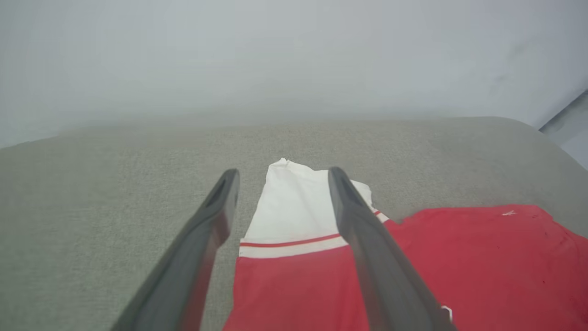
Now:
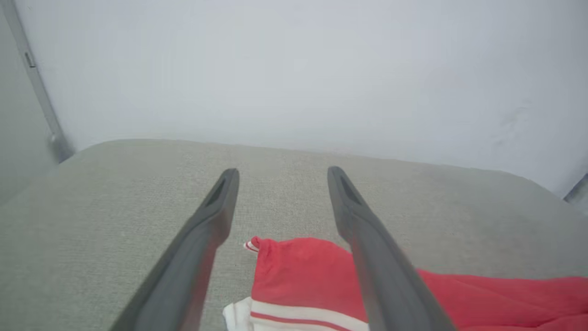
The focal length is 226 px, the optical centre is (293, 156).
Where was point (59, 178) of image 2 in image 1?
out of view
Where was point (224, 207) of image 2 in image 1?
on the gripper
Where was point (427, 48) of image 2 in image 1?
out of view
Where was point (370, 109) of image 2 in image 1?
[358, 51]
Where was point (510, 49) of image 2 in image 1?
out of view
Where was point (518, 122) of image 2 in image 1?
[525, 54]
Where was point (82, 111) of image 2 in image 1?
out of view
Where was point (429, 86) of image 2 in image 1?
[436, 12]
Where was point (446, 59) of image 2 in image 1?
out of view
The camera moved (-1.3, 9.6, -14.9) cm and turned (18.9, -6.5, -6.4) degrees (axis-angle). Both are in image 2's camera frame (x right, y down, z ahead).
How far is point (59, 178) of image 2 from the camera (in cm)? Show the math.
Match in image 1: out of view, so can't triangulate
Estimated depth ≈ 34.4 cm
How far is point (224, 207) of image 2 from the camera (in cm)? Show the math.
Match in image 1: it moves with the camera, so can't triangulate
Estimated depth ≈ 8.1 cm
